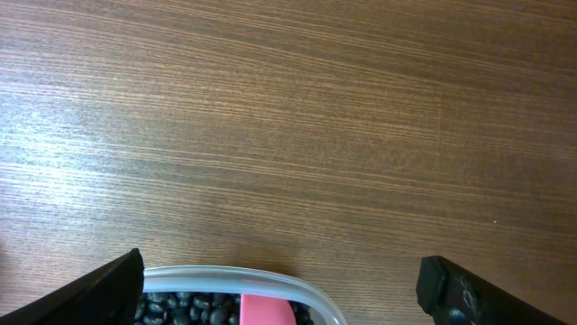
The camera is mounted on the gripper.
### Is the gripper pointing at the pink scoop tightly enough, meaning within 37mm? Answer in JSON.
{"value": false}

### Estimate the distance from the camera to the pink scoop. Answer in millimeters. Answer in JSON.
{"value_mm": 172}

